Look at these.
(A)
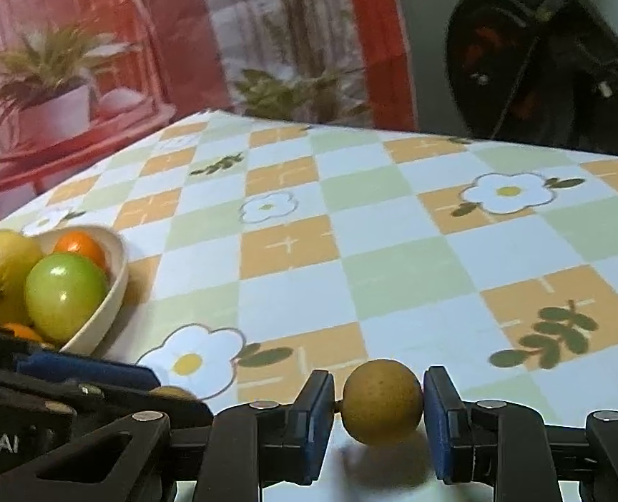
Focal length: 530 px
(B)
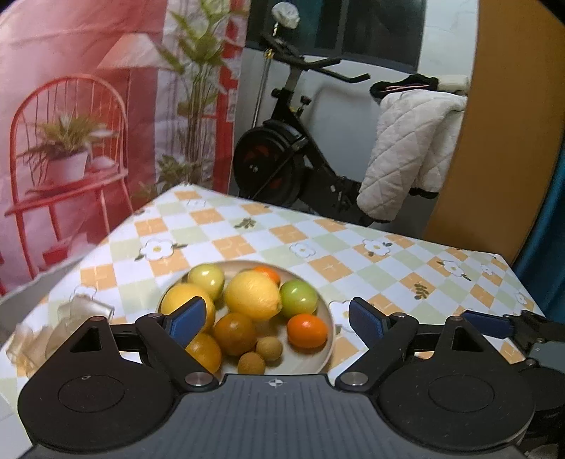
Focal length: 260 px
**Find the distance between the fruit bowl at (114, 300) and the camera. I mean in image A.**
25.0 cm

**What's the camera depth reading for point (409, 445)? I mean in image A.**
16.7 cm

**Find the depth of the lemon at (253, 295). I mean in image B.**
26.3 cm

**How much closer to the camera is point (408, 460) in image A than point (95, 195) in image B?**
56.1 cm

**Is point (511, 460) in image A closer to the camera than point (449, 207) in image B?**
Yes

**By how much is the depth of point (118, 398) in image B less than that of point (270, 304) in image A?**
21.4 cm

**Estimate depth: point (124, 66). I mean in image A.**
91.0 cm

